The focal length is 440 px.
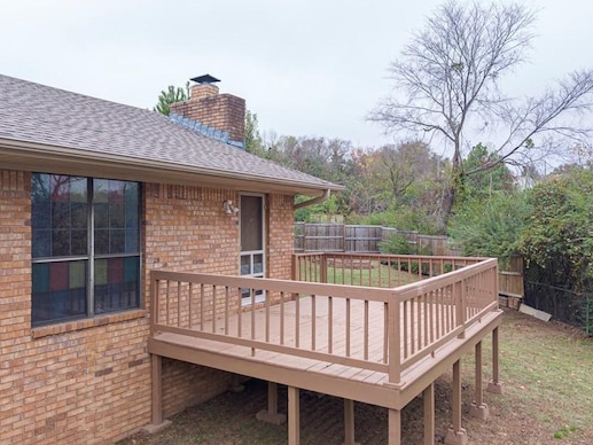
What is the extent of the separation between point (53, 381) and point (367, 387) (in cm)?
334

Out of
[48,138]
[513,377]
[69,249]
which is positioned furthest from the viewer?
[513,377]

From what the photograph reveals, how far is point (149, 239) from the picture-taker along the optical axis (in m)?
5.66

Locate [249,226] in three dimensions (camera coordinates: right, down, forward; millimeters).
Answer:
(-831, 72, 7632)

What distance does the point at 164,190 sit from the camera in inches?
231

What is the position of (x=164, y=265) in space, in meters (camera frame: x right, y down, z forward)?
(-1.80, 0.59, 5.89)

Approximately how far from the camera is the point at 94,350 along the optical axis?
5.03 metres

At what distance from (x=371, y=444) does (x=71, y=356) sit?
378 cm

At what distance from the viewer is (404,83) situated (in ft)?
67.5

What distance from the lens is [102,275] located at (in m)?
5.23

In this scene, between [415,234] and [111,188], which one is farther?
[415,234]

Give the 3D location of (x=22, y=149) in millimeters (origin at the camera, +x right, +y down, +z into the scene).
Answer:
(-2409, -639, 3748)

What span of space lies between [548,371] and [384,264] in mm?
9808

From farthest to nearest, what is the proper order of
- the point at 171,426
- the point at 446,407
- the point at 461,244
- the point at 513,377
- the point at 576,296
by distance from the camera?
the point at 461,244
the point at 576,296
the point at 513,377
the point at 446,407
the point at 171,426

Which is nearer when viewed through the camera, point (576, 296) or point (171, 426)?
point (171, 426)

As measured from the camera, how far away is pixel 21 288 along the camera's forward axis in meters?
4.34

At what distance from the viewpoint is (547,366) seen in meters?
8.70

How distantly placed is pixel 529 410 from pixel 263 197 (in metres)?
5.37

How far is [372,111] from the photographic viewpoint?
2101cm

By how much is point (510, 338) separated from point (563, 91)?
43.3 ft

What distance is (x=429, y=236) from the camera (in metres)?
17.5

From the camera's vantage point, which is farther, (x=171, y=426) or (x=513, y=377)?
(x=513, y=377)

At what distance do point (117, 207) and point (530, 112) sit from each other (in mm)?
18893
